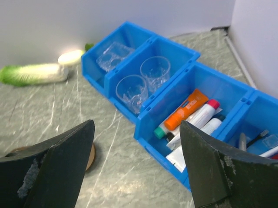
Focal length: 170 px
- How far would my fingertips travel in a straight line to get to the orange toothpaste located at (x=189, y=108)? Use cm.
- 31.3cm
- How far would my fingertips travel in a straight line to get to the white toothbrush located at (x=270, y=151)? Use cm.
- 36.4cm
